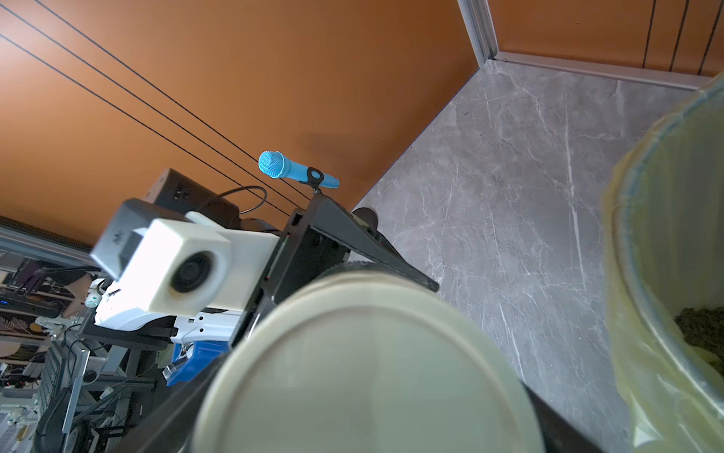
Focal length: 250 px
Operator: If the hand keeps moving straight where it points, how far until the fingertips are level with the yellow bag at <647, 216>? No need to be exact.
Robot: About 10 centimeters.
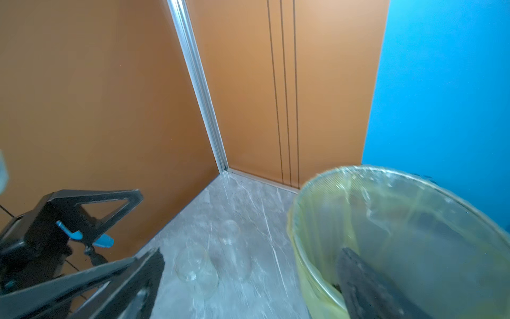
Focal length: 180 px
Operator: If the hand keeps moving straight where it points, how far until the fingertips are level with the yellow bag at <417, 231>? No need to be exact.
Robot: About 17 centimeters.
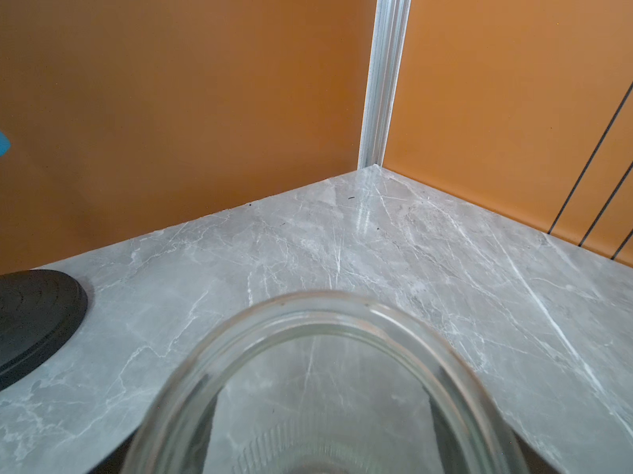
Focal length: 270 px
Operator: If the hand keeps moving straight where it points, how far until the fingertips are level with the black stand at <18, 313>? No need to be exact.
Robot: About 9 centimeters.
